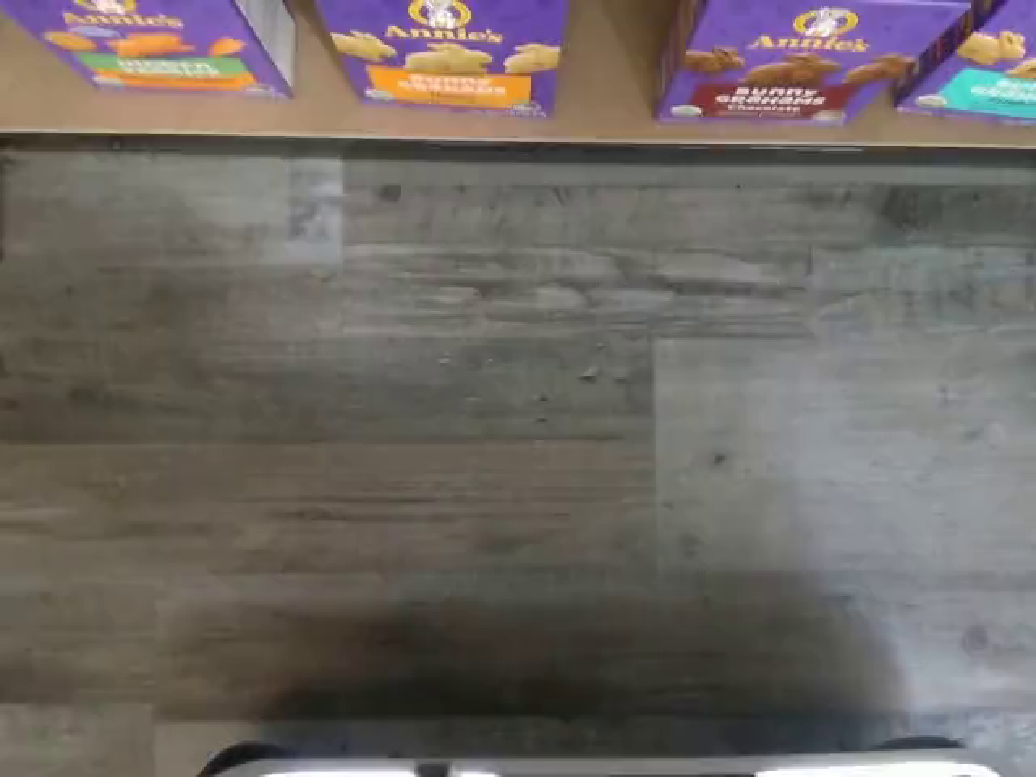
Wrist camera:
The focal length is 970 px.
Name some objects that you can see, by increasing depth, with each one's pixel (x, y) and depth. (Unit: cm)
purple snack box: [756, 60], 59.1 cm
purple snack box: [473, 55], 59.5 cm
purple snack box: [211, 46], 60.9 cm
purple snack box: [986, 68], 63.4 cm

